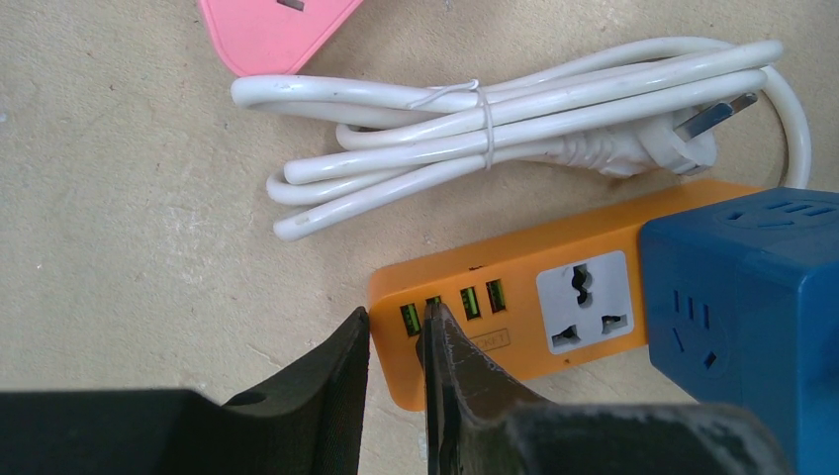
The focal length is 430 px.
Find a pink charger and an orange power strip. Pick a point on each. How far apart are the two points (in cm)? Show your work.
Pink charger: pixel (269, 34), depth ~ 12.4 cm
Orange power strip: pixel (537, 287), depth ~ 14.8 cm
Difference across the image ~ 11.4 cm
Depth difference = 14.8 - 12.4 = 2.4 cm
Straight-line distance = sqrt(difference across the image**2 + depth difference**2) = sqrt(11.4**2 + 2.4**2) = 11.6 cm
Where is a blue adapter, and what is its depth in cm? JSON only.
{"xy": [741, 254], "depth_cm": 10.7}
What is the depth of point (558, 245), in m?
0.146
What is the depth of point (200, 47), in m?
0.151
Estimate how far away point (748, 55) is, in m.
0.122
